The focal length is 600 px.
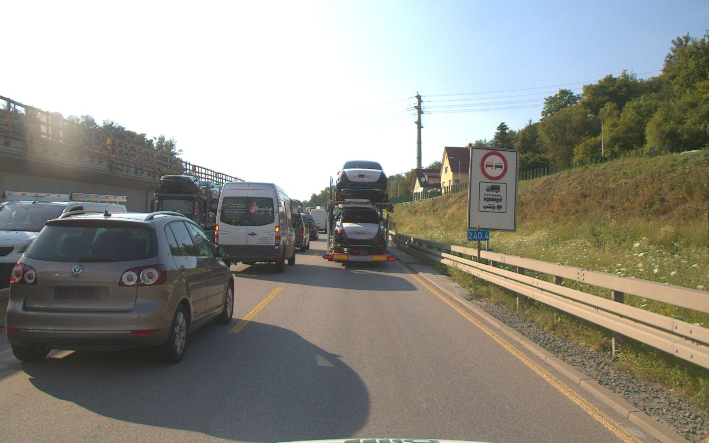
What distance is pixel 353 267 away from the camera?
21.4 meters

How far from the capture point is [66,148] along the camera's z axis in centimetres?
3247

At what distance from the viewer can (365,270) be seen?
2046cm

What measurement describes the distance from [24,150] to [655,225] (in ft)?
96.6

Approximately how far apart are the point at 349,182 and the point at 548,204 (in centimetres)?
3052

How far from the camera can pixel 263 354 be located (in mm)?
7024

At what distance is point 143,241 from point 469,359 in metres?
3.78

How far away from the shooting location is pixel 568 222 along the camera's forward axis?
39.4 m

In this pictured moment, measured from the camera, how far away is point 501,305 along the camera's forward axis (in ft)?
37.4

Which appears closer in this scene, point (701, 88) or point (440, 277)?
point (440, 277)

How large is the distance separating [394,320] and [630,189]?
102 ft

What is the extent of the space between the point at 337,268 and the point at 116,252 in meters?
15.0

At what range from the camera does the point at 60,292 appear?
5.42 metres

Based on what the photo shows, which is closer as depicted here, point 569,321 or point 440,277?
point 569,321

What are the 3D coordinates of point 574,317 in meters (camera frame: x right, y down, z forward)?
(3.00, 1.33, 8.35)

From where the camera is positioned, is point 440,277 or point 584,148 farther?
point 584,148

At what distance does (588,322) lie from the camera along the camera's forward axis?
25.7ft

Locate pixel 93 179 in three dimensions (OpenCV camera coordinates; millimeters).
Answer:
(-16745, -2299, 37412)

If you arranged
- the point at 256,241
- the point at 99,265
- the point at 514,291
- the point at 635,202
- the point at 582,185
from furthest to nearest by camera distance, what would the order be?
the point at 582,185
the point at 635,202
the point at 256,241
the point at 514,291
the point at 99,265

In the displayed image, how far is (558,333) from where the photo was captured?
8439 mm

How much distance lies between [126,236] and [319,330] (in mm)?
3694

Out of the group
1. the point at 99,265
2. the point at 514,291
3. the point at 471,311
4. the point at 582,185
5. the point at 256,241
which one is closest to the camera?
the point at 99,265

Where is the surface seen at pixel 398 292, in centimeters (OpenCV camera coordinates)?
(87, 162, 1348)
